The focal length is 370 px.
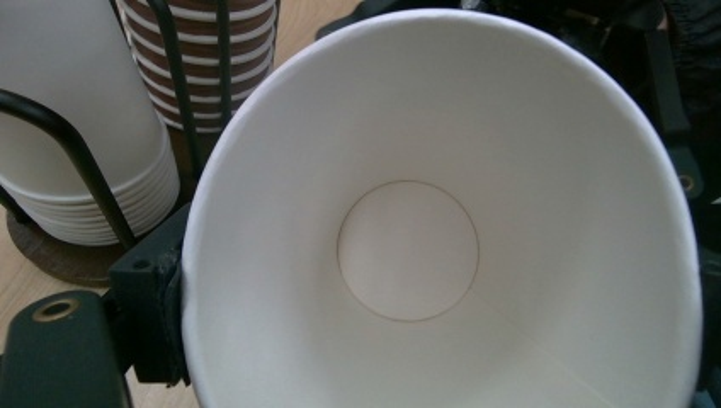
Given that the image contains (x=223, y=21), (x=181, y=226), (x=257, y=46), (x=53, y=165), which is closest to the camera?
(x=181, y=226)

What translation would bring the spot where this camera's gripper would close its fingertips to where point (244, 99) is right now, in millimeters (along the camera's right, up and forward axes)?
(-87, 72, 133)

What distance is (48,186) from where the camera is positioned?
158 mm

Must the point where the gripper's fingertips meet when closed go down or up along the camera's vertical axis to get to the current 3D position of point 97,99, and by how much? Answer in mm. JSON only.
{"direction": "up", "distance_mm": 43}

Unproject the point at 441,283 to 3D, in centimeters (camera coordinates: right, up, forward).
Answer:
(2.6, -2.5, 11.7)

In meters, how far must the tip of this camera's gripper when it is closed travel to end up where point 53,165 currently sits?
0.142

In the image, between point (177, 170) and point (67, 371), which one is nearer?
point (67, 371)

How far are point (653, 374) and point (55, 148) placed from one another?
19.5 centimetres

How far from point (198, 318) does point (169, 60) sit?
0.476 feet

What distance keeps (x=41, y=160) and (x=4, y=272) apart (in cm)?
9.1

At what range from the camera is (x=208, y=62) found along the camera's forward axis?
0.209m

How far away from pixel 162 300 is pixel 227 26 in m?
0.173

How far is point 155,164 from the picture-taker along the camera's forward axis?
18.6cm

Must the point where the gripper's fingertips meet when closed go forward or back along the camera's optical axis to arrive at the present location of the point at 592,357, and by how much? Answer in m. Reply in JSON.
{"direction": "back", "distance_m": 0.039}

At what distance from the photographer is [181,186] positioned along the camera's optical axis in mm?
231

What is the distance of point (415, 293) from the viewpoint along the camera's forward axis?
118 millimetres

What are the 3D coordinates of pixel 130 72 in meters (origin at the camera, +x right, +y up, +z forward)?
(-0.098, 0.056, 0.156)

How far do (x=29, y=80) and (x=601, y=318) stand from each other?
0.179m

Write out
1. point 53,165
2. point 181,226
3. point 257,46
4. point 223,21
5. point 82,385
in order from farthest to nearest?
point 257,46
point 223,21
point 53,165
point 181,226
point 82,385

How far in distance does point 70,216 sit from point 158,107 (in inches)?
3.91

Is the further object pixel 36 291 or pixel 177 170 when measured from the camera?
pixel 177 170

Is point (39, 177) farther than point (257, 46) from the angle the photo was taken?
No

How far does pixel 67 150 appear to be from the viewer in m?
0.121

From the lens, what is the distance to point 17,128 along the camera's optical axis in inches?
5.31

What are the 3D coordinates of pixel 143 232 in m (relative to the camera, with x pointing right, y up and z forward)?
(-0.122, -0.016, 0.206)

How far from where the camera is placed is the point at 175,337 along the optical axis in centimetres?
6.4

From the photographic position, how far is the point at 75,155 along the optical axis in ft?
0.404
